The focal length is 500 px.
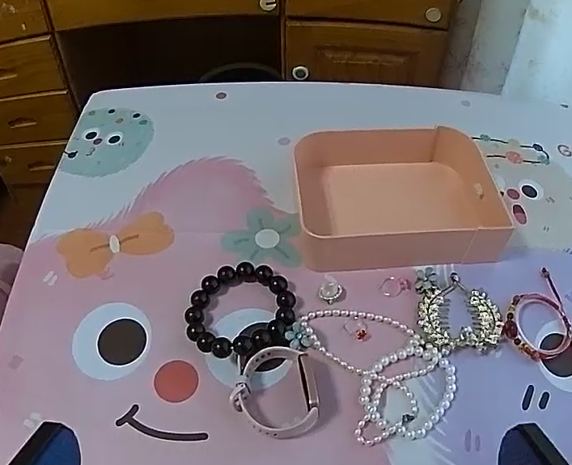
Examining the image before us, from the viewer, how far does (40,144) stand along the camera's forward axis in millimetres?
1194

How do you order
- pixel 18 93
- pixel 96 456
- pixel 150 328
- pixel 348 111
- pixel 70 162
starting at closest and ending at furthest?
1. pixel 96 456
2. pixel 150 328
3. pixel 70 162
4. pixel 348 111
5. pixel 18 93

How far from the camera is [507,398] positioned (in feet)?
1.109

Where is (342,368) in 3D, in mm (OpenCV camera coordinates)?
(42, 100, 359)

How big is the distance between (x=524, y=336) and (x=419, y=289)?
9.6cm

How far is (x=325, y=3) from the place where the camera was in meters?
0.897

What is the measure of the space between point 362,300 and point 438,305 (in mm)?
63

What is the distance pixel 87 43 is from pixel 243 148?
79.4 cm

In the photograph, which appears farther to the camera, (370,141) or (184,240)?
(370,141)

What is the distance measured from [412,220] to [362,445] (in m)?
0.212

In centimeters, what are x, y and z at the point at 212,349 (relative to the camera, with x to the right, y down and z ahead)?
(-5.3, 8.4, 34.9)

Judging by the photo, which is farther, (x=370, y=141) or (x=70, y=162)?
(x=70, y=162)

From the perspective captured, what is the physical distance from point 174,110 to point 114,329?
28.2 centimetres

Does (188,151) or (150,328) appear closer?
(150,328)

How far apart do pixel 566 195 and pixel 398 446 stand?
333mm

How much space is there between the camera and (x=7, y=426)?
32.6 cm

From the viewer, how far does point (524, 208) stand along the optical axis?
46.0 cm

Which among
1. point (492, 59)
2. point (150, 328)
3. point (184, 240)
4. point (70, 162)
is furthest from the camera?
point (492, 59)

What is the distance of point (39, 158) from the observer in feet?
4.033

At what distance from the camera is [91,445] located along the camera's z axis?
0.320 m

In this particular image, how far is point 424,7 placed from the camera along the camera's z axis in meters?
0.885

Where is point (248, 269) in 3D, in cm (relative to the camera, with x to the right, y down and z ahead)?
(-3.0, 3.0, 40.4)

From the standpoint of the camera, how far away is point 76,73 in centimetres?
106.1
